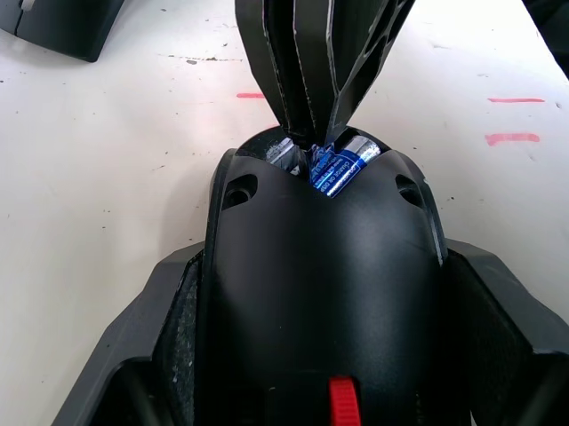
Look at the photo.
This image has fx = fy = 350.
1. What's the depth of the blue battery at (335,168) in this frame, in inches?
3.4 inches
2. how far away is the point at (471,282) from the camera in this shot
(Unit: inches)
2.9 inches
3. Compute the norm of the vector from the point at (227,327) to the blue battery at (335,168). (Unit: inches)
1.8 inches
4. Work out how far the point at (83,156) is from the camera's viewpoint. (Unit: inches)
4.7 inches
